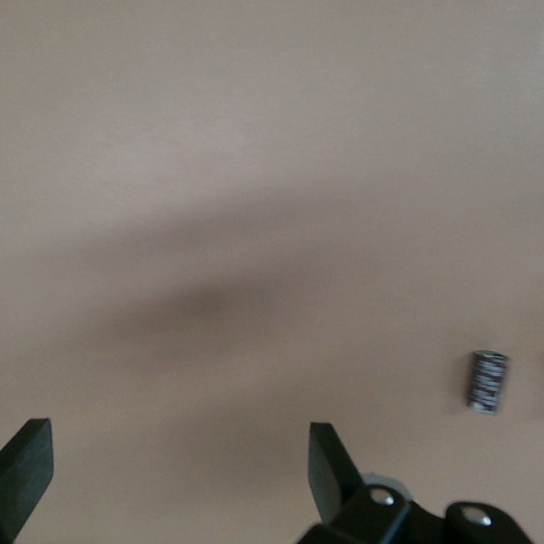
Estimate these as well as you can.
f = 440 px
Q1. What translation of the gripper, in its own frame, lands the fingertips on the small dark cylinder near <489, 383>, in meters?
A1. Right by 0.298 meters, down by 0.087 meters, forward by 0.275 meters.

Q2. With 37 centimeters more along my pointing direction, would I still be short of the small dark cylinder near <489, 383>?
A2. Nope.

